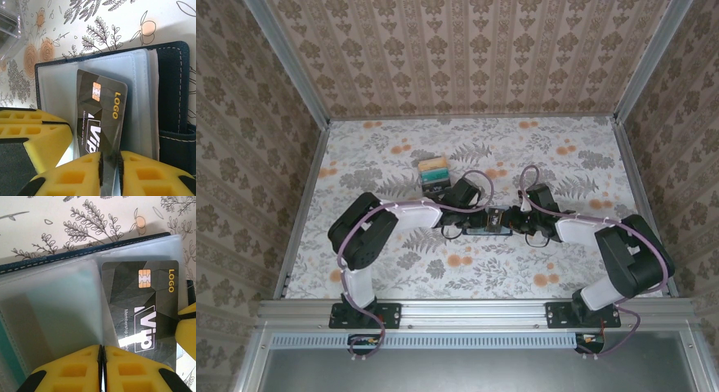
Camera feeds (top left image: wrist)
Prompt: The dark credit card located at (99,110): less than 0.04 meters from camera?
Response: No.

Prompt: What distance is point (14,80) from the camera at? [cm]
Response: Maybe 25.1 centimeters.

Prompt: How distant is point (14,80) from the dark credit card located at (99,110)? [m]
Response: 0.203 meters

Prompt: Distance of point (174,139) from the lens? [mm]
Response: I'd estimate 74 millimeters.

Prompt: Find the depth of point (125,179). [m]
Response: Its depth is about 0.065 meters.

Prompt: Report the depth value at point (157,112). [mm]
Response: Roughly 79 millimeters.

